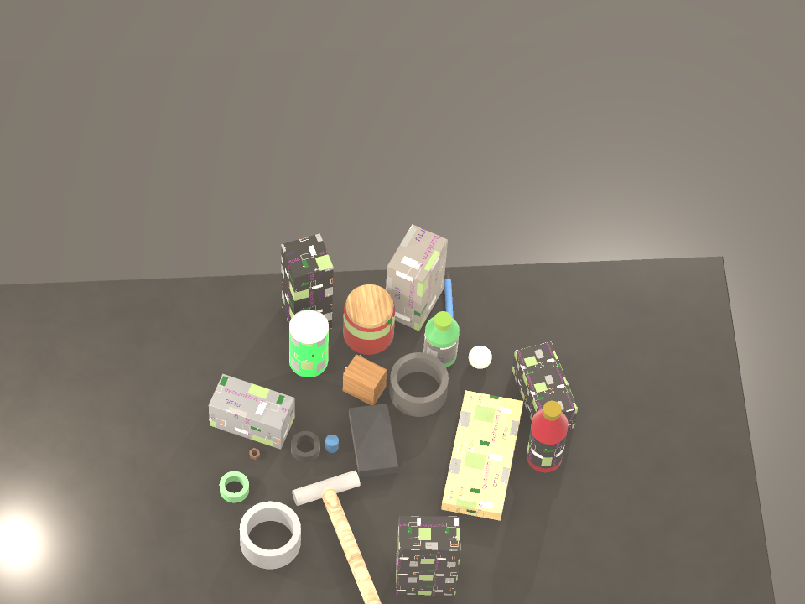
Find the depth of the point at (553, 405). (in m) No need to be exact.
It's 4.4m away.

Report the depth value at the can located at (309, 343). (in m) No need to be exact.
The camera is 4.5m from the can located at (309, 343).

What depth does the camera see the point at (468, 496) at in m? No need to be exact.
Maybe 4.5m.

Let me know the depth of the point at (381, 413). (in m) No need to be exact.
Estimated at 4.5m.

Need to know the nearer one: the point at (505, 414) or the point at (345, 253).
The point at (505, 414) is nearer.

